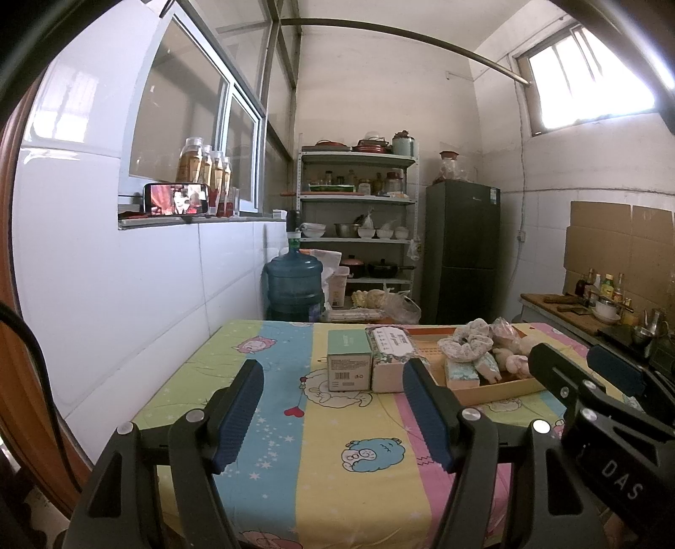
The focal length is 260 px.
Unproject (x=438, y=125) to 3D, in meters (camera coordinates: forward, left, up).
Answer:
(2.148, -1.084, 1.780)

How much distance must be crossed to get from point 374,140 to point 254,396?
2.297 m

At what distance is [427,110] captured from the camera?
210.0cm

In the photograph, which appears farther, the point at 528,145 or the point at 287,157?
the point at 287,157

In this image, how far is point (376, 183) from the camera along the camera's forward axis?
227.6 centimetres

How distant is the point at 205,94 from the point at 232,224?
46.7 cm

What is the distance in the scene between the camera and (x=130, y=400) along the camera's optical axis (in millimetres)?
269

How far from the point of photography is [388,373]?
1.188 feet

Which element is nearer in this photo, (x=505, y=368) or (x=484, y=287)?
(x=505, y=368)

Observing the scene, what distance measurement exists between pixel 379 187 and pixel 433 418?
8.072 ft

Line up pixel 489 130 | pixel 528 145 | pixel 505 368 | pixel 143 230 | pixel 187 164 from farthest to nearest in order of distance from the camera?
1. pixel 489 130
2. pixel 528 145
3. pixel 187 164
4. pixel 505 368
5. pixel 143 230

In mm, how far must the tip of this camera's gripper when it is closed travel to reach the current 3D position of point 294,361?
354

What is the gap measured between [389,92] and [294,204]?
1.614 m

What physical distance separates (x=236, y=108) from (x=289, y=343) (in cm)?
99.9

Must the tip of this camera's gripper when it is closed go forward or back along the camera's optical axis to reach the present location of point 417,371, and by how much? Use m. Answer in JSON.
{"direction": "back", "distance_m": 0.026}

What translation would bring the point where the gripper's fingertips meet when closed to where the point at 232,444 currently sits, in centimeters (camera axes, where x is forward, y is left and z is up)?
(-5.5, 3.6, -1.8)

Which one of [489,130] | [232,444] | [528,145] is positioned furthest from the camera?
[489,130]

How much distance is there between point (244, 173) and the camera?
110.2 cm

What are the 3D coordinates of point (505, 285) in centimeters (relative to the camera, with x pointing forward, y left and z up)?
(203.1, -157.5, 8.4)

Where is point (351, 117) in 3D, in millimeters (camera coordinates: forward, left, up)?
(2135, -159, 1761)

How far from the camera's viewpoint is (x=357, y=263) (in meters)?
2.213

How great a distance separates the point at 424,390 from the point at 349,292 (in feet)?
7.149

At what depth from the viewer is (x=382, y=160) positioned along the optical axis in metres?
2.048

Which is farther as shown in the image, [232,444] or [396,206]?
[396,206]

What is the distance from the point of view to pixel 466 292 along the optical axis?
203.4cm

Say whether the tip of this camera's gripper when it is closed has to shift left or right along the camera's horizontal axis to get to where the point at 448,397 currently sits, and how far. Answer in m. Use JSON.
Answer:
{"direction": "right", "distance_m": 0.044}

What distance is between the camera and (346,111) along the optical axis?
2.117 m
